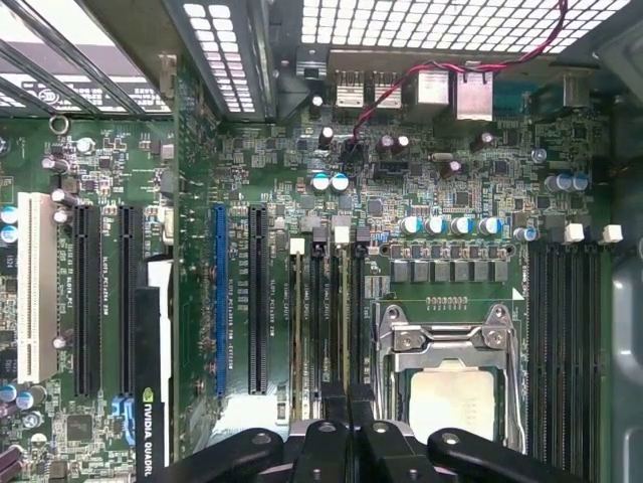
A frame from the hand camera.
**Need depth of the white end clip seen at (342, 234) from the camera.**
18.3 cm.

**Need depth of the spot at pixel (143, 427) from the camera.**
12.7 cm.

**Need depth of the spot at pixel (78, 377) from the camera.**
18.3 cm.

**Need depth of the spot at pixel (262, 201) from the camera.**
19.9 cm.

